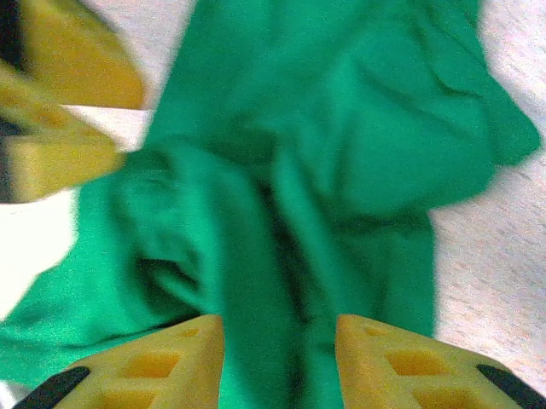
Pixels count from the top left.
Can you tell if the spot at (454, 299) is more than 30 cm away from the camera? no
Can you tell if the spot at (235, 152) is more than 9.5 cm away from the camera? yes
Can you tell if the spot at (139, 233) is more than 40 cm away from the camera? no
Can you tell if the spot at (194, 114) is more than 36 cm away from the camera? no
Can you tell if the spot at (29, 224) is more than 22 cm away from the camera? yes
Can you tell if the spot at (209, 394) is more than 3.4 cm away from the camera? yes
